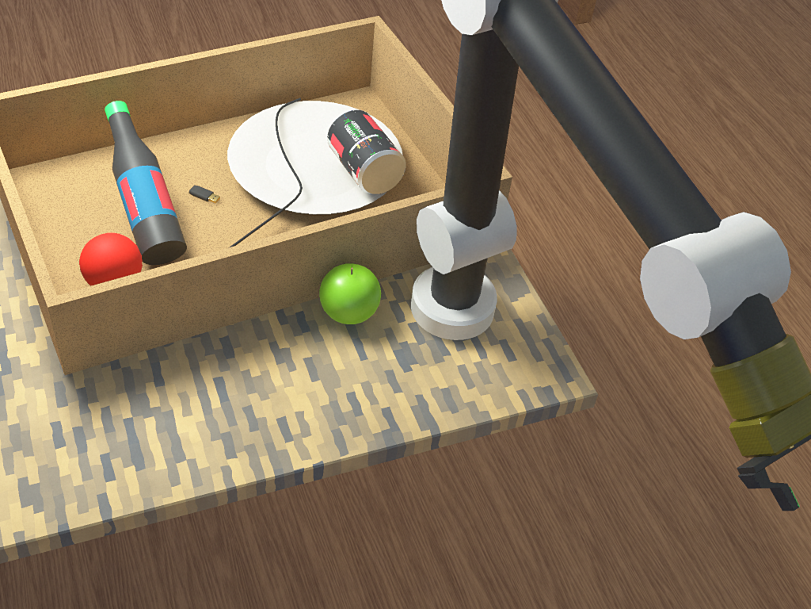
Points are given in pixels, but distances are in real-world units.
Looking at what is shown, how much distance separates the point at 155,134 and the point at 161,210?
249 millimetres

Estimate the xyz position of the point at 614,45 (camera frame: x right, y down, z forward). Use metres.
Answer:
(0.605, -0.747, 3.019)

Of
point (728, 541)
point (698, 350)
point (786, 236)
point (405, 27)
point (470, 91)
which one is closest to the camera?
point (470, 91)

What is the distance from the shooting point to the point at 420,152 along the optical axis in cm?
156.8

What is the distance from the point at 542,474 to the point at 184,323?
0.951 meters

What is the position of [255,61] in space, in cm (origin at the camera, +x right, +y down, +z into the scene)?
(-22.0, -35.6, 153.2)

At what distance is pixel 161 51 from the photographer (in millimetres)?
2812

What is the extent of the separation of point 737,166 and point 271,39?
1566 mm

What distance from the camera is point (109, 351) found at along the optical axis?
1245 millimetres

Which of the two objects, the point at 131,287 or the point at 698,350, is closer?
the point at 131,287

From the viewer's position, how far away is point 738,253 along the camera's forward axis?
33.31 inches

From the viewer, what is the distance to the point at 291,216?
57.08 inches

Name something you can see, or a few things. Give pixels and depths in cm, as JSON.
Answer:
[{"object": "USB stick", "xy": [203, 193], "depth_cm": 145.3}, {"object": "plate", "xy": [304, 155], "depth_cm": 153.5}]

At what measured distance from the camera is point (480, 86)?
3.533 ft

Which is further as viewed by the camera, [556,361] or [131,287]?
[556,361]

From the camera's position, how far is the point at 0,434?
3.856ft

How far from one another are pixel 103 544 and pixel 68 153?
2.347 feet

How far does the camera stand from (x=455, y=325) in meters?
1.302
